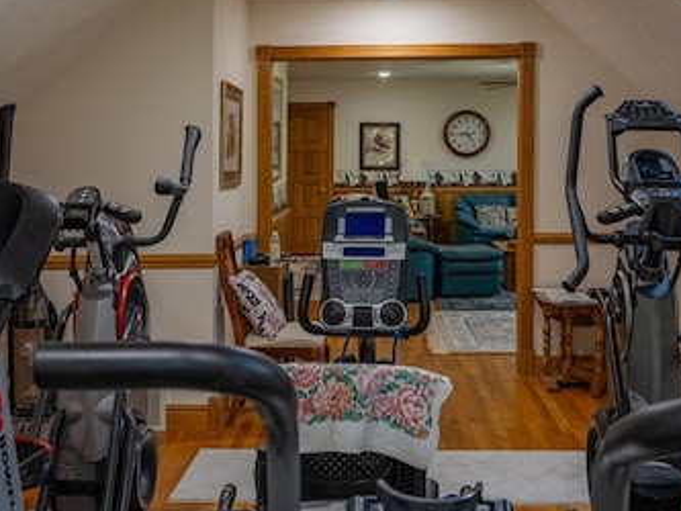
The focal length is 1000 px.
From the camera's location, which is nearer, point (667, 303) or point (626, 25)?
point (667, 303)

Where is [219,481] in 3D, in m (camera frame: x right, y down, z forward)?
(-0.50, 0.94, 4.18)

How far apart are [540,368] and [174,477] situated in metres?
2.73

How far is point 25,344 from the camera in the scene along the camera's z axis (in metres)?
4.84

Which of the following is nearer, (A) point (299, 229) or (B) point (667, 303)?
(B) point (667, 303)

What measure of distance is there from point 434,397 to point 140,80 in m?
2.69

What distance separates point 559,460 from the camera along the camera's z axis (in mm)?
4423

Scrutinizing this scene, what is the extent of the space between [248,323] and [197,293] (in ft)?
0.99

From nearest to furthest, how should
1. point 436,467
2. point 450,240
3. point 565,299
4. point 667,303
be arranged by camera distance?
point 667,303 → point 436,467 → point 565,299 → point 450,240

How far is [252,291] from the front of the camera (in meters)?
5.00

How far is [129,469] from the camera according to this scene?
10.1ft

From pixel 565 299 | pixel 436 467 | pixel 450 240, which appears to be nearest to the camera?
pixel 436 467

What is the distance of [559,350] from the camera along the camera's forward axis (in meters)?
6.01

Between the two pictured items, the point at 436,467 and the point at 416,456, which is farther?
the point at 436,467

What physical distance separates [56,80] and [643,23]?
9.37 feet

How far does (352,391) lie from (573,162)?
962mm

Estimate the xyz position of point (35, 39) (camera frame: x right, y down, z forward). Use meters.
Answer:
(-1.24, -0.88, 4.29)

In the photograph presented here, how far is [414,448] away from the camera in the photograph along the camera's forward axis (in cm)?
300

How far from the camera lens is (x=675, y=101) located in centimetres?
543

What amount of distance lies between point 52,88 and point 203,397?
66.2 inches

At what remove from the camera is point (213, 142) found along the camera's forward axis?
5020mm

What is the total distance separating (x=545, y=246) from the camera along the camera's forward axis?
20.0 ft

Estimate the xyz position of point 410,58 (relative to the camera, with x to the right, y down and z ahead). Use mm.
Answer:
(421, -1175, 6093)
